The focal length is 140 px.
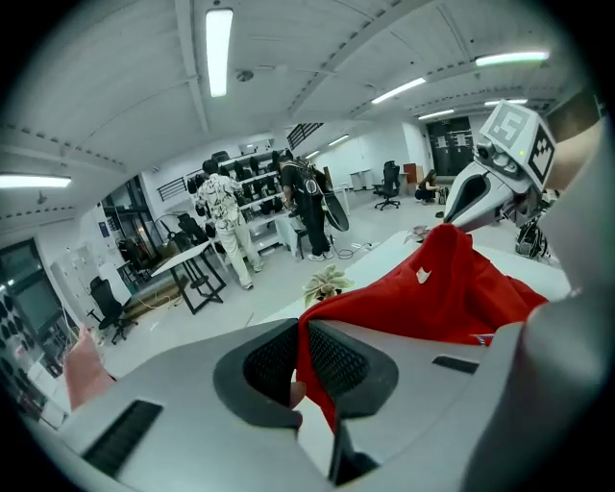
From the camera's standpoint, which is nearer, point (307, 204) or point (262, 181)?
point (307, 204)

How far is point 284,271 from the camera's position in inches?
80.31

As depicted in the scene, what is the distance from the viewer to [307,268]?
6.412ft

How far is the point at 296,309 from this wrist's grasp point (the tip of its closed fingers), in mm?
213

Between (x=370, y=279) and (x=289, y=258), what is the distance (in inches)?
81.70

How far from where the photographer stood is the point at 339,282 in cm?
24.7

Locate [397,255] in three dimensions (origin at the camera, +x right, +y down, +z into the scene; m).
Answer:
(0.259, 0.026, 0.364)

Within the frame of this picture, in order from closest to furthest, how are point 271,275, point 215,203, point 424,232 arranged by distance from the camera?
point 424,232
point 215,203
point 271,275

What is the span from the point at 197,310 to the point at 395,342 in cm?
232.1

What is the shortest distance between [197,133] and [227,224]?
7.201ft

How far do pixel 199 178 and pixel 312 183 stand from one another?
1.914m

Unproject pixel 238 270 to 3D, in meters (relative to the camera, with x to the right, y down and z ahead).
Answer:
(-0.882, 0.333, 1.830)

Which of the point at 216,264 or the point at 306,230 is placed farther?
the point at 216,264

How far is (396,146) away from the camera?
3.415 meters

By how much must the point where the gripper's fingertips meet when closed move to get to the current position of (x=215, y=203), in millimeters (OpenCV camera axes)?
(-1124, -588, 1506)

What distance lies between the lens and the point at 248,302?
1.607m

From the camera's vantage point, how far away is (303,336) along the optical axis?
10.1 cm

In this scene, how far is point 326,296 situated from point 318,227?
1608mm

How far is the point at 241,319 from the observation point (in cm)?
137.4

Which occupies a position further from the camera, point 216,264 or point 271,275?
point 216,264

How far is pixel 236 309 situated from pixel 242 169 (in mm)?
2277

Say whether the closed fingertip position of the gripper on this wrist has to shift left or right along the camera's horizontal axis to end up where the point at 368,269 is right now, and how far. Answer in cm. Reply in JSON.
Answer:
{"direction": "right", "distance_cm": 15.7}

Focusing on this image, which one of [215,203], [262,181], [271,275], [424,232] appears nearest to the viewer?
[424,232]

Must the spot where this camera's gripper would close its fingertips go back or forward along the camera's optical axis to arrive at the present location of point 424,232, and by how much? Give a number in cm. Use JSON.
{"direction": "forward", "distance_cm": 18.3}

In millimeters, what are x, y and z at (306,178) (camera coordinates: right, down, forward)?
(17, -780, 1578)

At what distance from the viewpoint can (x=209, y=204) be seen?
1.613 metres

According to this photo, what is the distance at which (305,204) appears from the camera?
1688 millimetres
